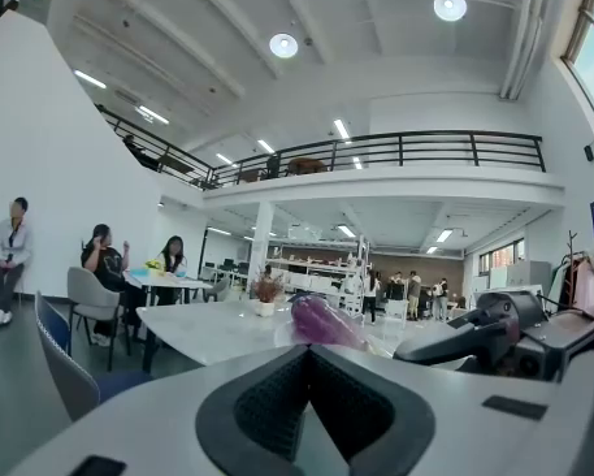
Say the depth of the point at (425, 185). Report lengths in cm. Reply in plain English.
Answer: From the lens, the point at (425, 185) is about 282.8 cm away.
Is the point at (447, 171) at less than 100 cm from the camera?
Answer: No
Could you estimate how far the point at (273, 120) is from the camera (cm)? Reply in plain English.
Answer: From the viewpoint of this photo, the point at (273, 120) is 550.4 cm away.
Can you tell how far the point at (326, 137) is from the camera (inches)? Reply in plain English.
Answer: The distance from the camera to the point at (326, 137) is 261.7 in.
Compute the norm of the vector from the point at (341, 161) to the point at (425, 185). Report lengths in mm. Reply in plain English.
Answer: Straight-line distance, the point at (341, 161) to the point at (425, 185): 2041 mm.
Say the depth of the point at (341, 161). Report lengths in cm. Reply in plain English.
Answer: The distance from the camera to the point at (341, 161) is 432.0 cm.
